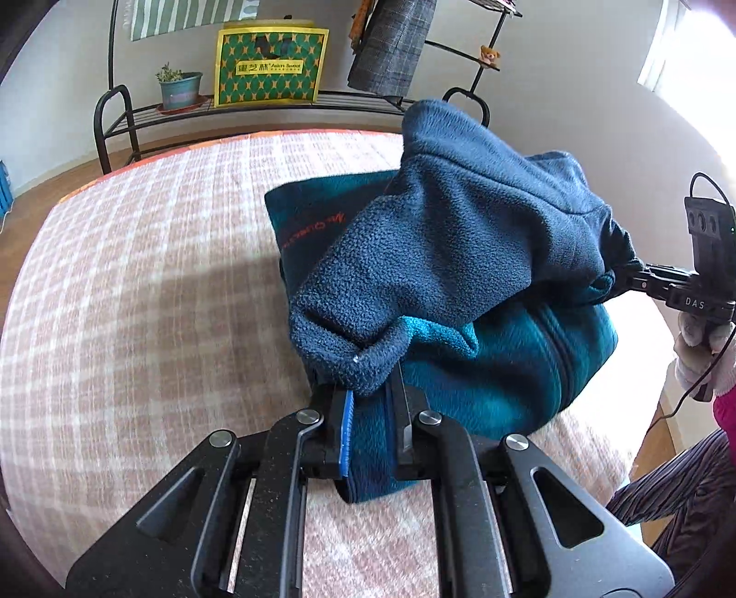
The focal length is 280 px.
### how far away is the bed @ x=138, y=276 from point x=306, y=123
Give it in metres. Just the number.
1.207

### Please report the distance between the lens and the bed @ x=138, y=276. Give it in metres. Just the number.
0.203

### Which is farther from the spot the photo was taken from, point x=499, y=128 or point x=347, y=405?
point x=499, y=128

